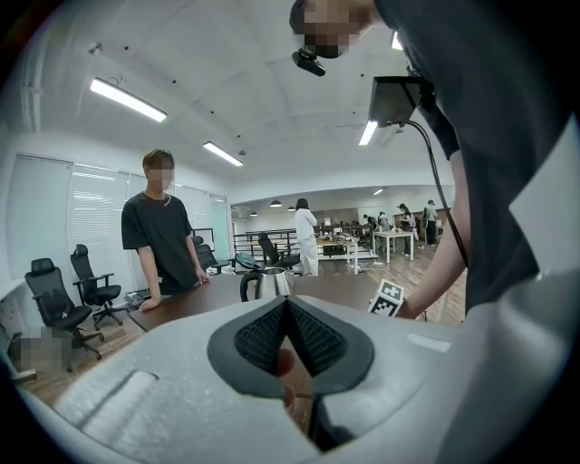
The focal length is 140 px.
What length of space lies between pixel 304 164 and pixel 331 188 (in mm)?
1212

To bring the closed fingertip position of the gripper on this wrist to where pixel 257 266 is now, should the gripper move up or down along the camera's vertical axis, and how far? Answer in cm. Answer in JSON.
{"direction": "down", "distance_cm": 9.0}

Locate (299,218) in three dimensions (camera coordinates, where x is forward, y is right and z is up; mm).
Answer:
(2620, 249, 223)

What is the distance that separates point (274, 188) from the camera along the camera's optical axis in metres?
4.478

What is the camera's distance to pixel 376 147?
3.548m

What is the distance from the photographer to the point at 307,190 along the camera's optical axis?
418.6 centimetres

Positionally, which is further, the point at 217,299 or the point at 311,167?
the point at 311,167

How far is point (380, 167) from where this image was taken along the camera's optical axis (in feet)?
11.674

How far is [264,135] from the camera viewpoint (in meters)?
3.465

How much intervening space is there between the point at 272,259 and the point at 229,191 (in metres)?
3.550

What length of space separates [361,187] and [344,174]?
24.98 inches

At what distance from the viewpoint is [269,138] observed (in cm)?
360.8

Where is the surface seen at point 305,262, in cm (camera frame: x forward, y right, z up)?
(273.7, 39.4, -65.6)

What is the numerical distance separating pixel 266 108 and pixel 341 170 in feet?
8.963

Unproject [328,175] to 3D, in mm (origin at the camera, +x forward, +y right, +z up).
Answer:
(4008, 1311, 1726)

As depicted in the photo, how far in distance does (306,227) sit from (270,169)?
296.9 centimetres

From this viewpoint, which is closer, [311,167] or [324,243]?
[324,243]

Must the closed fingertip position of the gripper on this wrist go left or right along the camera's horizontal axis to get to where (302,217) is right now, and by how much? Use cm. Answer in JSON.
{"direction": "right", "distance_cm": 29.0}

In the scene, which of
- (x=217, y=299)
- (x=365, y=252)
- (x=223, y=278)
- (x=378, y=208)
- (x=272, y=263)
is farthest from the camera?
(x=378, y=208)

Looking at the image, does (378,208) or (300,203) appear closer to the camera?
(300,203)

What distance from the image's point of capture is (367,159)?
365.8cm

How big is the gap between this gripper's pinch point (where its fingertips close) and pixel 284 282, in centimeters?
40.6

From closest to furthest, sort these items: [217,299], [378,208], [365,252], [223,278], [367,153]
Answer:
[217,299] < [223,278] < [367,153] < [365,252] < [378,208]

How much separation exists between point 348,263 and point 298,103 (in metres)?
4.180

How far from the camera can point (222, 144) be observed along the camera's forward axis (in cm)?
339.8

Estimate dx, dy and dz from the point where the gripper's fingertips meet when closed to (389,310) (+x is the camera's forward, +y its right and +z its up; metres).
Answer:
(0.141, 0.234, -0.136)

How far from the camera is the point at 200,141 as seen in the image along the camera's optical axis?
9.841 feet
